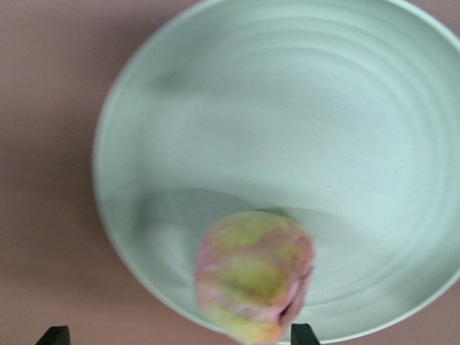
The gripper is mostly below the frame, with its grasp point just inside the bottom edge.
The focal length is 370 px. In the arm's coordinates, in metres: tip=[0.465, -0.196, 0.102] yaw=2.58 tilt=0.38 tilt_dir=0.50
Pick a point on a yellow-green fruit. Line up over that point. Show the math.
Yellow-green fruit: pixel (254, 275)
Spot straight below the gripper: (202, 266)
Gap right in the image ≈ 0.028 m
Gap up in the image ≈ 0.007 m (measured in the arm's xy plane; from this camera angle, the point appears below the landing spot)
Image right, in the arm's axes = (cos(yaw), sin(yaw)) = (cos(2.58), sin(2.58)) = (-0.846, 0.533)
Image up, in the arm's axes = (-sin(yaw), cos(yaw)) = (-0.533, -0.846)
Move = gap right · image right + gap up · image up = 0.028 · (-0.846, 0.533) + 0.007 · (-0.533, -0.846) = (-0.027, 0.009) m
New position = tip + move = (0.465, -0.196) + (-0.027, 0.009) = (0.438, -0.187) m
Distance to move = √((-0.027)² + 0.009²) = 0.028 m
Lined up before the move (within 0.02 m)? 0.028 ≥ 0.02, so no
